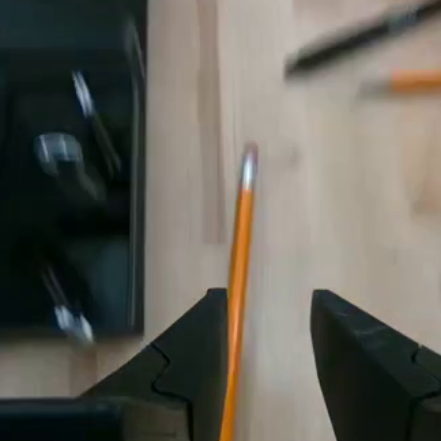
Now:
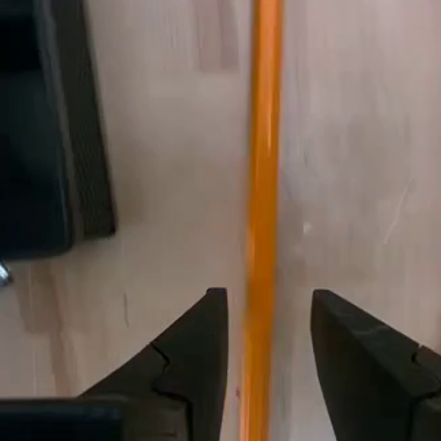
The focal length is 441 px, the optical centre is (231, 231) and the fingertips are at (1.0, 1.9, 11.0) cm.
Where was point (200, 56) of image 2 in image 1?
[205, 235]
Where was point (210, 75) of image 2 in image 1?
[210, 245]
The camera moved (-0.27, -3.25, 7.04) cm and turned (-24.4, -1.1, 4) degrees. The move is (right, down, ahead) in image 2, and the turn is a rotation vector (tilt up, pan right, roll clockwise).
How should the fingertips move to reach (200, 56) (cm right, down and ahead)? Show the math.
Same point in image 1: (205, 235)
Lens distortion: small, but there's too little parallax to triangulate reliably
Depth ~ 12.9 cm
Right of the camera = (x - centre x) * depth / focal length = (200 - 231) * 12.9 / 441 = -0.9 cm
Down from the camera = (y - centre y) * depth / focal length = (56 - 231) * 12.9 / 441 = -5.1 cm
From the fingertips = (right, down, depth) - fingertips = (-0.9, -5.1, 12.9) - (1.0, 1.9, 11.0) = (-1.9, -7.0, 1.9) cm
Between the fingers? no
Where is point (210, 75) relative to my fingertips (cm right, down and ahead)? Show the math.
Same point in image 1: (210, 245)
Lens distortion: small, but there's too little parallax to triangulate reliably
Depth ~ 12.9 cm
Right of the camera = (x - centre x) * depth / focal length = (210 - 231) * 12.9 / 441 = -0.6 cm
Down from the camera = (y - centre y) * depth / focal length = (75 - 231) * 12.9 / 441 = -4.6 cm
From the fingertips = (right, down, depth) - fingertips = (-0.6, -4.6, 12.9) - (1.0, 1.9, 11.0) = (-1.6, -6.5, 1.9) cm
Between the fingers? no
